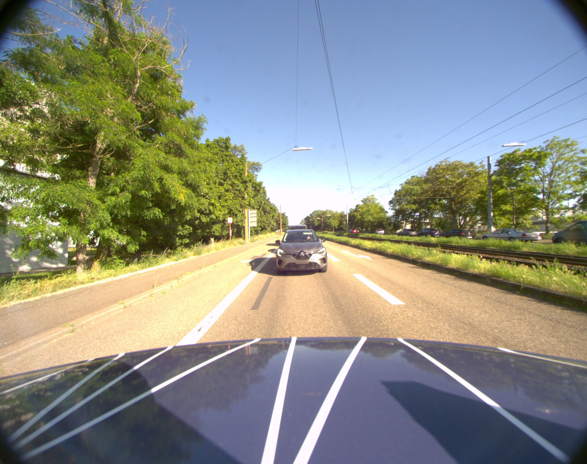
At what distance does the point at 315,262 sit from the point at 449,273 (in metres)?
4.40

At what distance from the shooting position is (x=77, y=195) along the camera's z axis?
6.86 meters

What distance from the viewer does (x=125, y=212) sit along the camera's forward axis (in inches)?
317

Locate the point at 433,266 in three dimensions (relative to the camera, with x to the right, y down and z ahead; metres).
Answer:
(5.14, 1.20, 7.64)

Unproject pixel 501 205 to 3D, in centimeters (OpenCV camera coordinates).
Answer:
(3291, -454, 3271)

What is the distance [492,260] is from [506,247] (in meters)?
5.90

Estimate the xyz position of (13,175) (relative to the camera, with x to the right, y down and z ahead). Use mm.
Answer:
(-12108, -2515, 8878)

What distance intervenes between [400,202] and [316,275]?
45.7 meters

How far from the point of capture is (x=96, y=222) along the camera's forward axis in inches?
284

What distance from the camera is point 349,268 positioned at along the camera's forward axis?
887 cm

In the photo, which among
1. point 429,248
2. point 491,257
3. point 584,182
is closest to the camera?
point 491,257

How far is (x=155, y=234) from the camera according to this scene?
37.0ft

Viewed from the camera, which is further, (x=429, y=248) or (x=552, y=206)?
(x=552, y=206)

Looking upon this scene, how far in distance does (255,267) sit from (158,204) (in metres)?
5.43

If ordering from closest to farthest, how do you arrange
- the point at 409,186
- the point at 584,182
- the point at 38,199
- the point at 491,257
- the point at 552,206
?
the point at 38,199 < the point at 491,257 < the point at 584,182 < the point at 552,206 < the point at 409,186

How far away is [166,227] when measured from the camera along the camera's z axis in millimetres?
12023

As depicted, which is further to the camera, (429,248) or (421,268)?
(429,248)

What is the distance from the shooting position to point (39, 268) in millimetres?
17231

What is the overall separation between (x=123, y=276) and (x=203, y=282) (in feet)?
11.6

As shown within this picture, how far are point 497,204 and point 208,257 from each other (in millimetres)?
38980

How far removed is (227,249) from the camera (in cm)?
1942

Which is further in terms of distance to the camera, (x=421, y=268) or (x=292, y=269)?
(x=421, y=268)

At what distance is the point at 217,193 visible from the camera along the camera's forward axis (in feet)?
48.4
